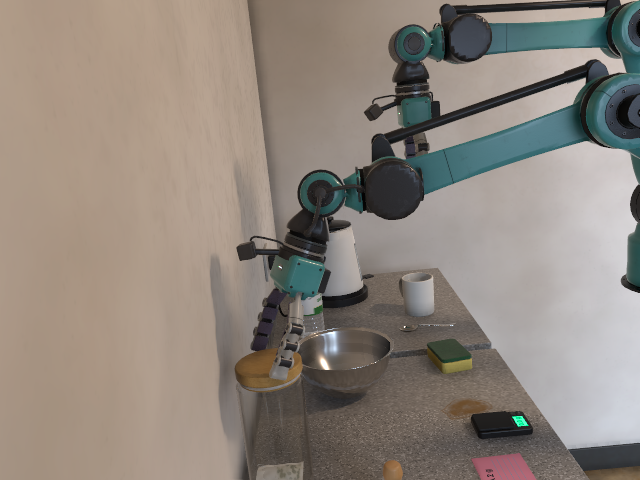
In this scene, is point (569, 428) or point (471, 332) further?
point (569, 428)

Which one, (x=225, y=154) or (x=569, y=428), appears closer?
(x=225, y=154)

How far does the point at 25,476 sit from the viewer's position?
322 mm

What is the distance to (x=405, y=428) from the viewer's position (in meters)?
1.02

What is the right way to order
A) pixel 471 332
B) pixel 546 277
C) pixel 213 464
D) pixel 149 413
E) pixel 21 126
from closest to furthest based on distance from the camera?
pixel 21 126 → pixel 149 413 → pixel 213 464 → pixel 471 332 → pixel 546 277

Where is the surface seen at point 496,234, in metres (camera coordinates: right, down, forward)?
(0.581, -0.018, 1.952)

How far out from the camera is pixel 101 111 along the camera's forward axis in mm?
489

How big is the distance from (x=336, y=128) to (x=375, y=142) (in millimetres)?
1002

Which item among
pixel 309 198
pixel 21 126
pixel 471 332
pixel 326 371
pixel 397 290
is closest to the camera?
pixel 21 126

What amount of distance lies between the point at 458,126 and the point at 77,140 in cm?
158.6

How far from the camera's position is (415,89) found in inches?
42.05

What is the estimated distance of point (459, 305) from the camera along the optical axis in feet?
5.12

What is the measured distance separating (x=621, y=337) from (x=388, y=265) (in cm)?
84.9

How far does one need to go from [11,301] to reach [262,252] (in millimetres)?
533

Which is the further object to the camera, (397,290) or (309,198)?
(397,290)

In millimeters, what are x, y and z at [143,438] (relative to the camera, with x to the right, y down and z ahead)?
(-152, 171, 512)

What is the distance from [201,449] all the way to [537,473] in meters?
0.50

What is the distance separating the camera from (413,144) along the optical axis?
118.2cm

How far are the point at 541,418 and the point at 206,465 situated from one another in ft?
1.93

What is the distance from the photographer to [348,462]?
94.3cm

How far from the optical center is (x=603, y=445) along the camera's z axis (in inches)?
84.09

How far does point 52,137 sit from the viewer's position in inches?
15.55

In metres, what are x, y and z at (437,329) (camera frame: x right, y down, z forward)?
(0.281, 0.214, 1.420)
